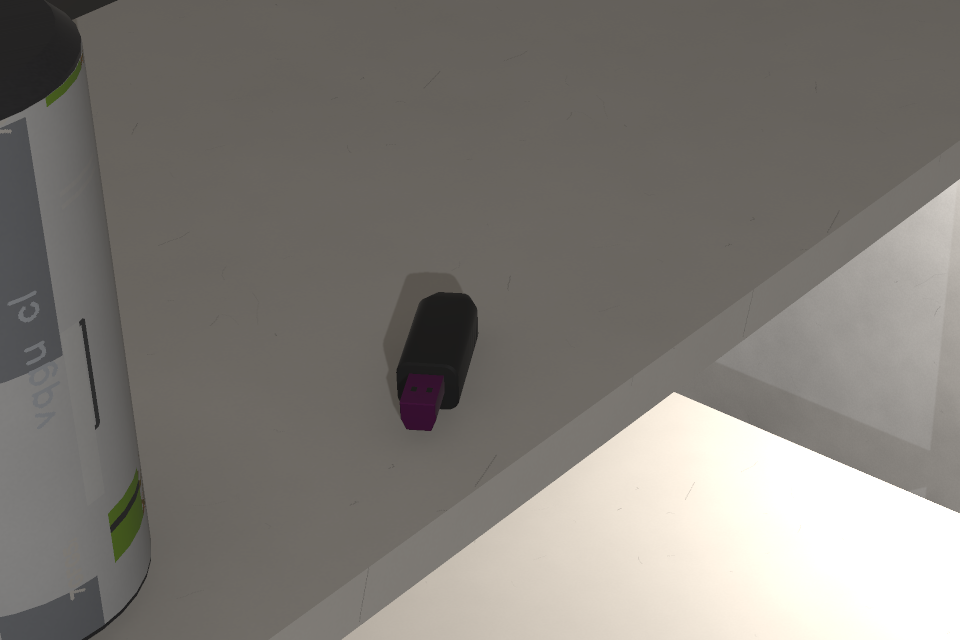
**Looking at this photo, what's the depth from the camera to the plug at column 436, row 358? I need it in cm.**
48.6 cm

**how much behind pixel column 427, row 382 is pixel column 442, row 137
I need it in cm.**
12.3 cm

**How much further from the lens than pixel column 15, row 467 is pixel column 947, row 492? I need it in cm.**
64.9 cm

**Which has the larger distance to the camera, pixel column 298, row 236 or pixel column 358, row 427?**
Pixel column 298, row 236

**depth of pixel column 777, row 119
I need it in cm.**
60.8 cm

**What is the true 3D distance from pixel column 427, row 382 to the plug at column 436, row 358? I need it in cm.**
0.7 cm

